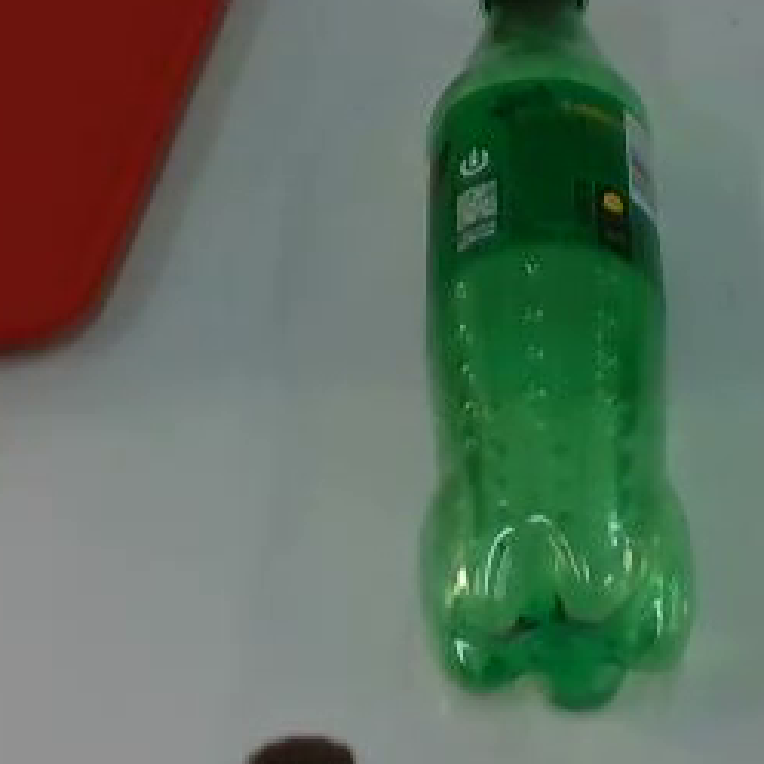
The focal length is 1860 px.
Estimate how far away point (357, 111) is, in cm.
57.2
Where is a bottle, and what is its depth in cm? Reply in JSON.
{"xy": [556, 544], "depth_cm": 41.8}
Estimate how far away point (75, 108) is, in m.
0.576
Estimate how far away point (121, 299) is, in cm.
52.8
